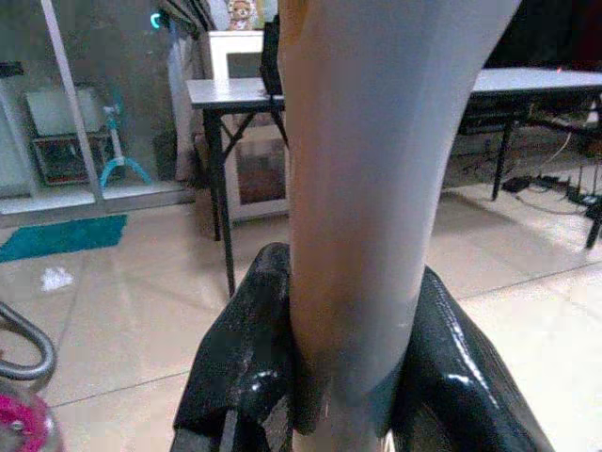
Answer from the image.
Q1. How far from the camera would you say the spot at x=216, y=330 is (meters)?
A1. 0.061 meters

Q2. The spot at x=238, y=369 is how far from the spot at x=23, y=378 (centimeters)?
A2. 109.9 centimeters

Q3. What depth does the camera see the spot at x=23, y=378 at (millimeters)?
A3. 885 millimeters

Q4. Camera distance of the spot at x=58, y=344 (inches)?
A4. 42.6 inches

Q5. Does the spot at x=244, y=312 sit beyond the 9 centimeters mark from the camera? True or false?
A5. false

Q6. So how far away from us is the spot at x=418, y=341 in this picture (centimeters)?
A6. 6.1 centimeters

